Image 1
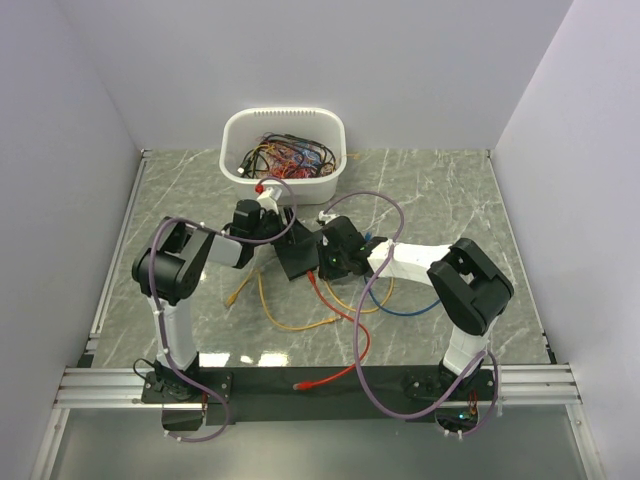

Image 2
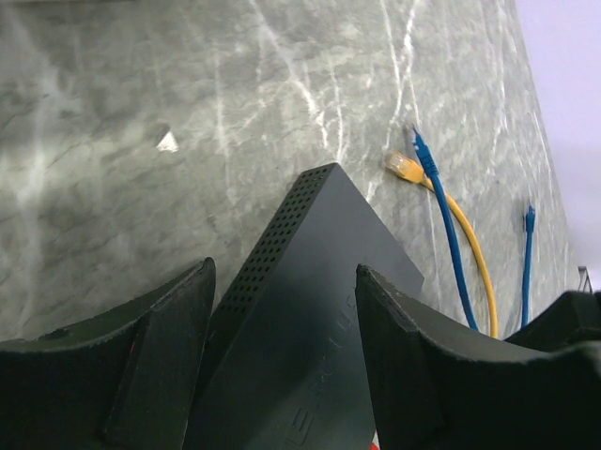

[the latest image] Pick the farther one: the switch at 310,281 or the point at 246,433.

the switch at 310,281

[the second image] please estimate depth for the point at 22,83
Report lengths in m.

roughly 0.119 m

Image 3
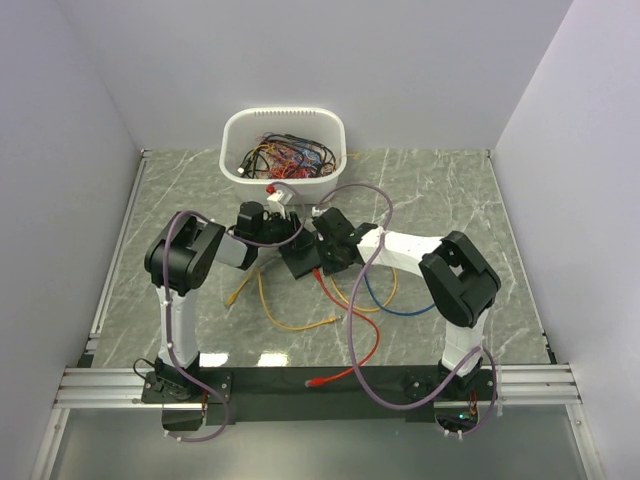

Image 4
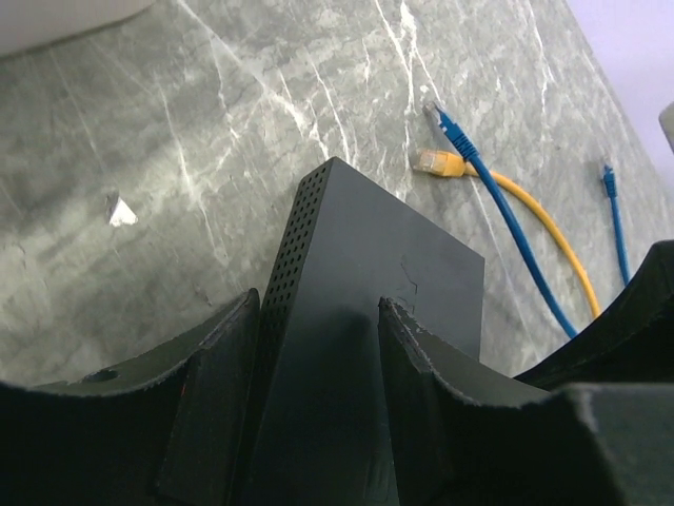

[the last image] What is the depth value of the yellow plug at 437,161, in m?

roughly 0.242 m

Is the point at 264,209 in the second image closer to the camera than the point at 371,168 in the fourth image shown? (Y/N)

Y

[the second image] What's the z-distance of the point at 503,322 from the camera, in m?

roughly 0.372 m

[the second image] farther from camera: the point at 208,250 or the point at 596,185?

the point at 596,185

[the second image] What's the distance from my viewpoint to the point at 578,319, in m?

roughly 0.146 m

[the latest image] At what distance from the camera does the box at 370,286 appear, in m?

roughly 0.157 m

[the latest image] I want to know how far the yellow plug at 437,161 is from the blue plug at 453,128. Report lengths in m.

roughly 0.030 m

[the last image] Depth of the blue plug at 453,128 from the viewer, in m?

roughly 0.255 m

